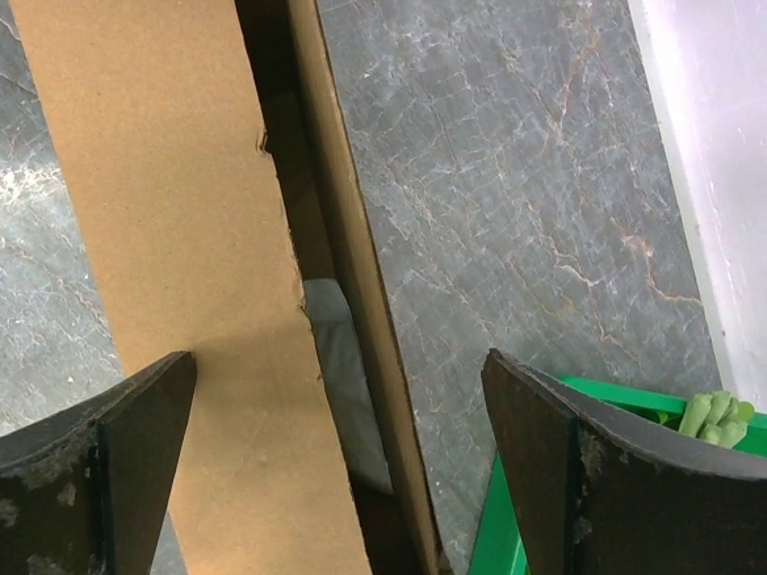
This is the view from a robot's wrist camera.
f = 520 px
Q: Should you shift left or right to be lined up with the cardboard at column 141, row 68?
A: Left
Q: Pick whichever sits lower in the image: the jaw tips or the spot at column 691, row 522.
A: The spot at column 691, row 522
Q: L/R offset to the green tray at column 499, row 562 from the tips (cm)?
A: Right: 11.2 centimeters
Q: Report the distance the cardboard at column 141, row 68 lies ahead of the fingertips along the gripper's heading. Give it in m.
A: 0.056 meters
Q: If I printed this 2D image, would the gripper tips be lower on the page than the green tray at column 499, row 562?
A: No
